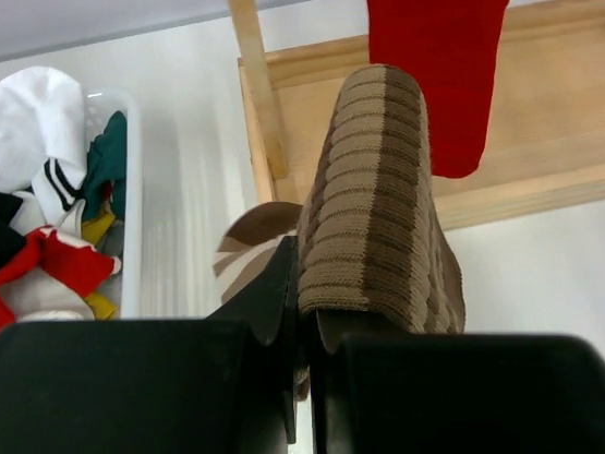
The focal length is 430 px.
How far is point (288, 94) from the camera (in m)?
0.517
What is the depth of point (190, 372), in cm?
3.2
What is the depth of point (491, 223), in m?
0.423
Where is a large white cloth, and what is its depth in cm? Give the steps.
Pixel: (23, 140)
Edge pixels: (4, 191), (57, 70)
Size in pixels = sqrt((57 - 4)^2 + (191 - 70)^2) = 132 px
Physical size ≈ 13.2 cm
Distance from the camera = focal length * physical size / size in pixels = 430 * 13.2 / 132 = 43.0 cm
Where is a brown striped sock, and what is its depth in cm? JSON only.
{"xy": [376, 254], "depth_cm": 8.7}
